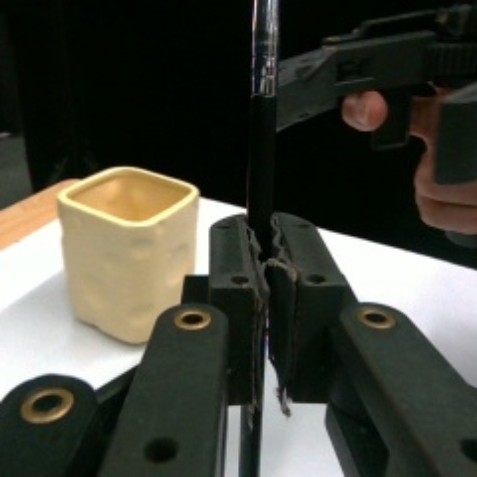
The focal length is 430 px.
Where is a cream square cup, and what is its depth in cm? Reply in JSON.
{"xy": [130, 207], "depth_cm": 36.6}
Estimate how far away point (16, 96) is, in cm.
245.1
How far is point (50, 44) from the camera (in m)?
1.258
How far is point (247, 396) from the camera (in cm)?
8.4
